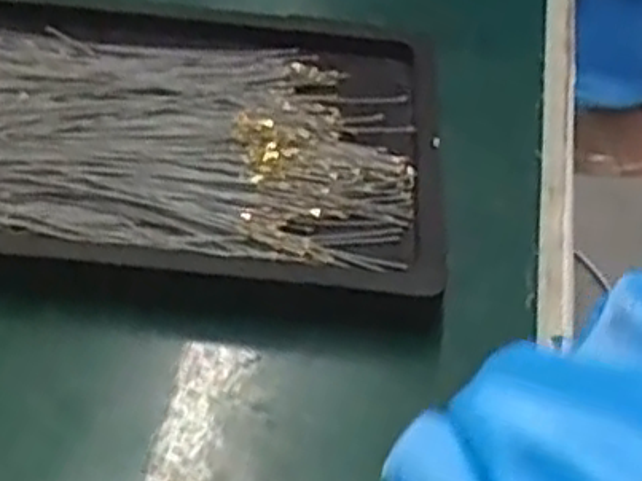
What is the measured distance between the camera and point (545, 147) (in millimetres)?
475

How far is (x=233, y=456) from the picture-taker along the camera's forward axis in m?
0.34

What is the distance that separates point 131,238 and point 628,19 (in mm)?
604

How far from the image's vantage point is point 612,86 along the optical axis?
3.092 feet

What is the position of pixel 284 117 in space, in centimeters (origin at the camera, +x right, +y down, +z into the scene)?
(-1.6, -5.3, 42.5)

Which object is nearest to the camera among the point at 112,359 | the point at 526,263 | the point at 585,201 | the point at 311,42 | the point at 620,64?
the point at 112,359

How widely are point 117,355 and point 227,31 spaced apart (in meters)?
0.17

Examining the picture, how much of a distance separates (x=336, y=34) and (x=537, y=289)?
15.1cm

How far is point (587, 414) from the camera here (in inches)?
8.44

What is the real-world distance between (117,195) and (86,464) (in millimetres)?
105

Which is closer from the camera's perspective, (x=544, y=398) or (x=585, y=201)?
(x=544, y=398)

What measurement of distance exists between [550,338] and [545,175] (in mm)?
95

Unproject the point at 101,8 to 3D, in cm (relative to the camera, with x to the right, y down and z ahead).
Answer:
(-10.2, -10.7, 45.6)

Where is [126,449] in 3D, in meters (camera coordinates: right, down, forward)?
(-0.066, 0.071, 0.338)

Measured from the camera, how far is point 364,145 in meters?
0.43

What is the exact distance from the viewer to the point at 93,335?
1.205 ft

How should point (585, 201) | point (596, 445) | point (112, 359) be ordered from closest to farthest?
1. point (596, 445)
2. point (112, 359)
3. point (585, 201)

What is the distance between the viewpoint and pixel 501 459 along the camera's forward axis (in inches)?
8.60

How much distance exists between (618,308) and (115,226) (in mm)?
204

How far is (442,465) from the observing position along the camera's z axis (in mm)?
236

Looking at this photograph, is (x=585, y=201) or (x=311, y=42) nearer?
(x=311, y=42)

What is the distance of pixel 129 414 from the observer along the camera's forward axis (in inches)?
13.66

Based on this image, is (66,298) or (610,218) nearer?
(66,298)
